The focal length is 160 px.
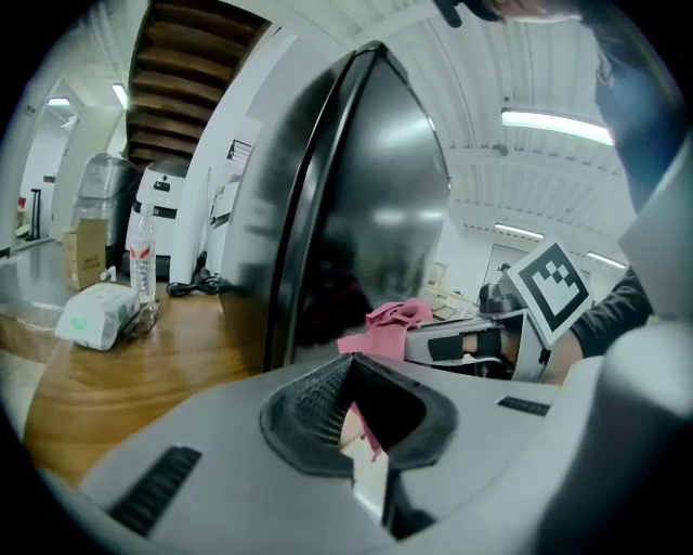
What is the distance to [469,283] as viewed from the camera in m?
4.572

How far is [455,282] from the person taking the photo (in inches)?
191.02

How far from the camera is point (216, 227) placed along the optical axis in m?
1.056

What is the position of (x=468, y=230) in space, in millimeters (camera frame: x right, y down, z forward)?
(3920, -1445, 4646)

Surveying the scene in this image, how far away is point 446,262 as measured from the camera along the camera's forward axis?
16.660 feet

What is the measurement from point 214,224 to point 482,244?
629.0cm

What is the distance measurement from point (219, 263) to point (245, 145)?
21.374 feet

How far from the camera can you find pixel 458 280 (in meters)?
4.785

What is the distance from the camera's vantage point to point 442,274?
202.49 inches

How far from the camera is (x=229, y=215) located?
3.511 feet

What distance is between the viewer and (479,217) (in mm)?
3525

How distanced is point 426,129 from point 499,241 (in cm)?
599.1

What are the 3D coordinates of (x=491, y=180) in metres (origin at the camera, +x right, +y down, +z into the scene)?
(2.508, -1.665, 2.129)

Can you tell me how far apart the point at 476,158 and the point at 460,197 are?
174.3 cm

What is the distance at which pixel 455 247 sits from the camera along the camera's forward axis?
16.141 feet

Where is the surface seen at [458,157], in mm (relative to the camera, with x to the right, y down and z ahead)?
(1599, -1716, 1845)
